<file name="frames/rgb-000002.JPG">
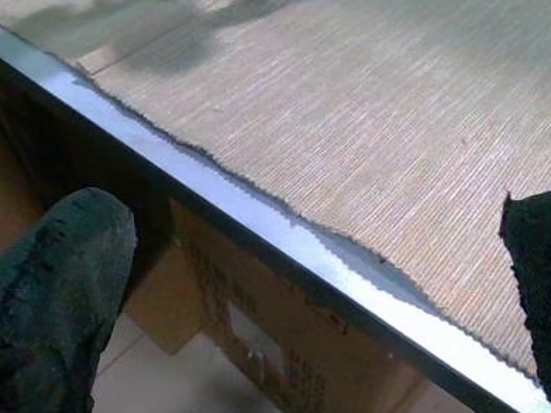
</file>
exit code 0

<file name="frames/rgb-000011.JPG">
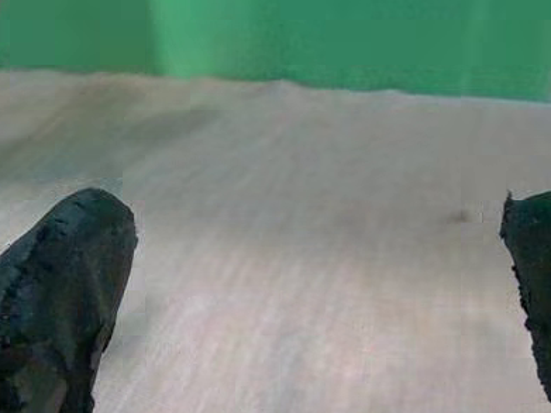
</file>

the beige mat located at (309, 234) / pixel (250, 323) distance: 6.9 cm
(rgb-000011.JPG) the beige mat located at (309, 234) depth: 30.9 cm
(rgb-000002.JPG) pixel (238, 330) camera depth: 75.7 cm
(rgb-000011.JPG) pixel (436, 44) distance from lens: 41.6 cm
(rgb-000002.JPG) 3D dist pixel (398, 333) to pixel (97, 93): 17.6 cm
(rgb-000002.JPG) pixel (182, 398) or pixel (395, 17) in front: pixel (395, 17)
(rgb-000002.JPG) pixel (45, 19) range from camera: 31.2 cm
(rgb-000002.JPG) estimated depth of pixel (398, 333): 18.9 cm
